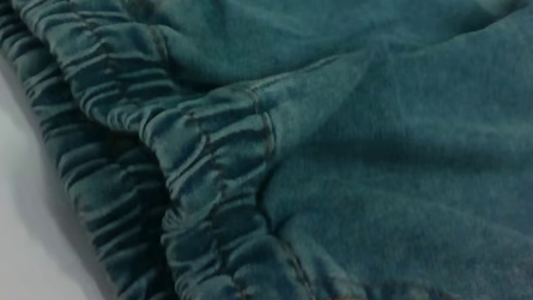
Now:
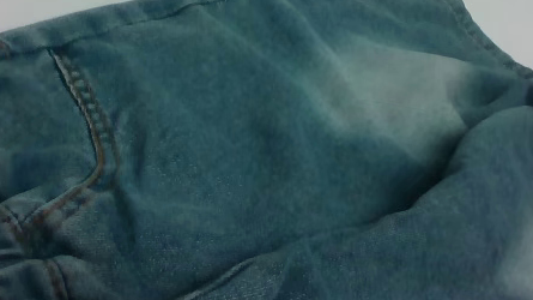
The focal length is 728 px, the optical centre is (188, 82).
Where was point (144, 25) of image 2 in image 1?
out of view
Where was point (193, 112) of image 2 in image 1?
out of view
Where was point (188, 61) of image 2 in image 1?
out of view
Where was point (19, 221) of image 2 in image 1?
out of view
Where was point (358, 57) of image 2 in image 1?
out of view
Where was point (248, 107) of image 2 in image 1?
out of view
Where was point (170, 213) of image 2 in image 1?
[255, 12]
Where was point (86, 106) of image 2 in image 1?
out of view
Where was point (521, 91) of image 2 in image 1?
out of view
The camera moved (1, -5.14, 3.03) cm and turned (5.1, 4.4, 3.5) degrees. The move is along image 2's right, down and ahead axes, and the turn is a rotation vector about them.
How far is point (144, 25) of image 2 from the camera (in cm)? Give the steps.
In image 1: out of view, so can't triangulate
Depth by eye: about 36.1 cm
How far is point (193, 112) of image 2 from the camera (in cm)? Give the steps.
In image 1: out of view, so can't triangulate
Depth by eye: about 32.9 cm
